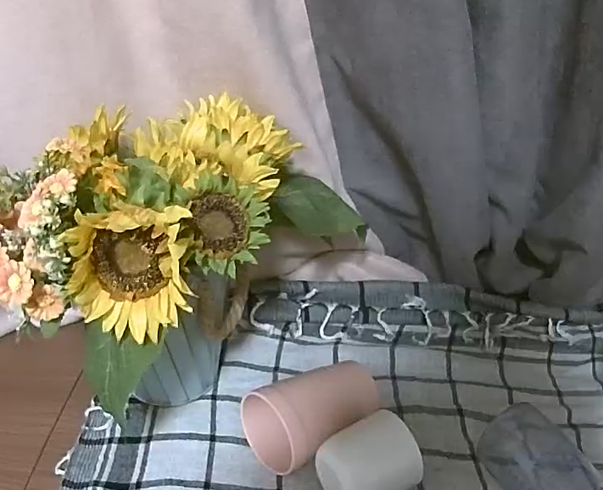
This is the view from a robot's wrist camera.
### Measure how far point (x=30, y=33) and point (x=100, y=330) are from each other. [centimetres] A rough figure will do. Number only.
30

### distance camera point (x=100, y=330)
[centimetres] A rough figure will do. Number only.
36

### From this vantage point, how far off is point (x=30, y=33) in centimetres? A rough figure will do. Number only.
42

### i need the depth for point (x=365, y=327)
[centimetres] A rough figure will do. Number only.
57

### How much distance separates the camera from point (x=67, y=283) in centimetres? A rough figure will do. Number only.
31

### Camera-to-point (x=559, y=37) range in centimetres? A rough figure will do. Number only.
43

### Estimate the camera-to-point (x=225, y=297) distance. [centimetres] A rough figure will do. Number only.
45

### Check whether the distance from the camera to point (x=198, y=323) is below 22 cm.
no

